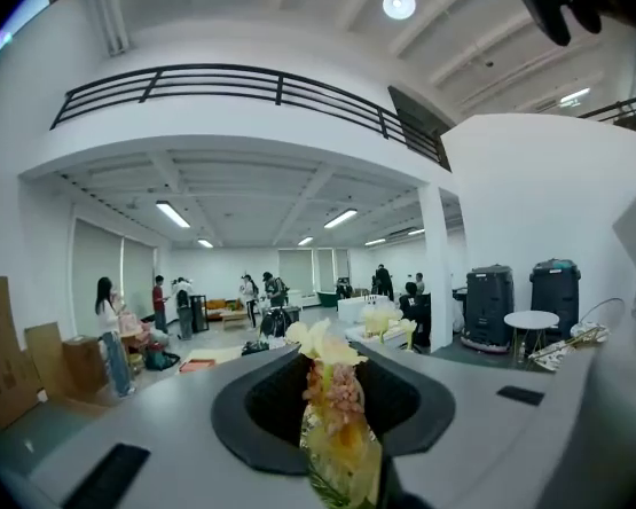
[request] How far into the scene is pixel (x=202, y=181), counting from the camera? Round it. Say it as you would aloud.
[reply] two hundred nineteen centimetres
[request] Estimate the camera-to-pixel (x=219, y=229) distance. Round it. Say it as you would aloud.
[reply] four hundred forty-five centimetres
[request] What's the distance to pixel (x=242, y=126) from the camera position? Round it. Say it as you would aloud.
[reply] one hundred twenty-four centimetres
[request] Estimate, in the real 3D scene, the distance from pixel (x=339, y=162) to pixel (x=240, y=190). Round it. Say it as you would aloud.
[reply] one hundred seventy-seven centimetres
